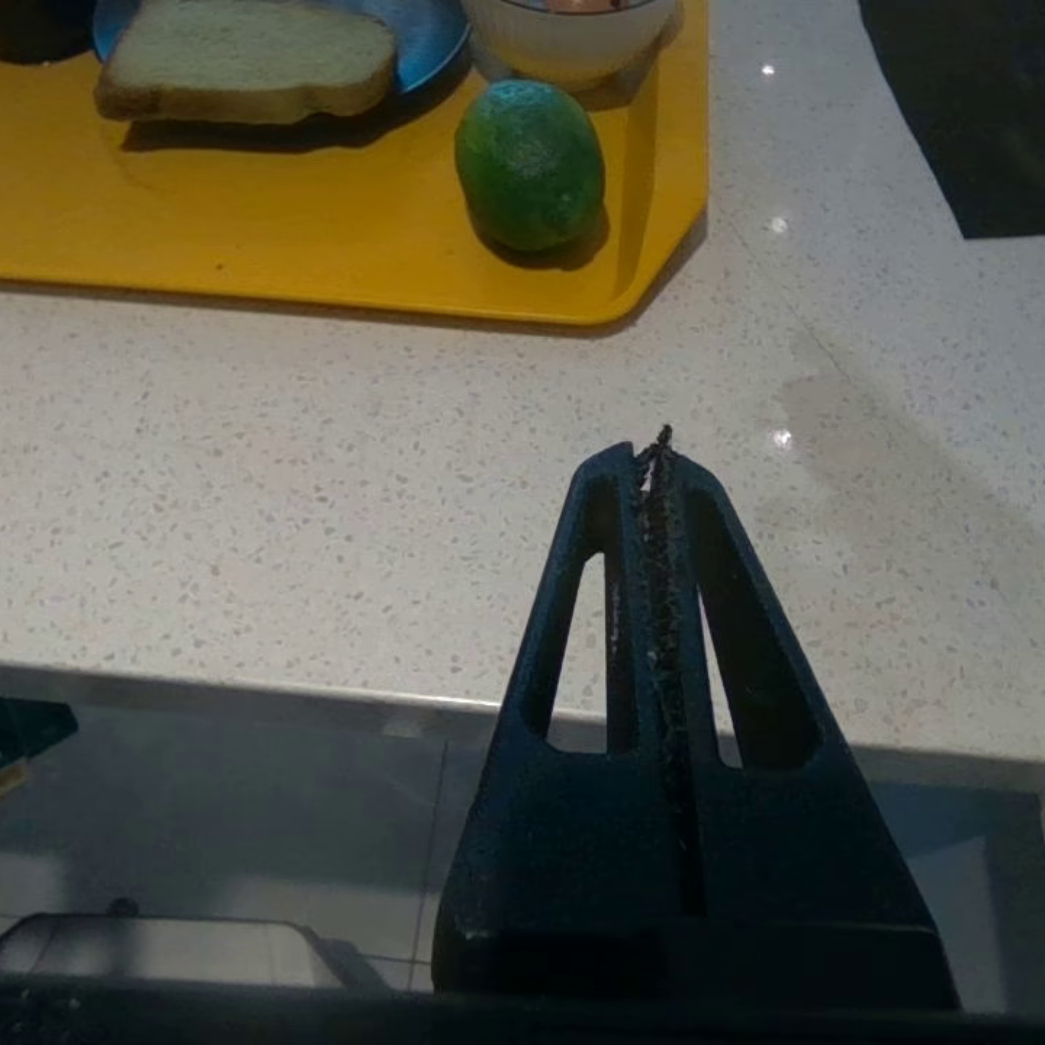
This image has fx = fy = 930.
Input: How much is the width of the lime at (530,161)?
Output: 5.9 centimetres wide.
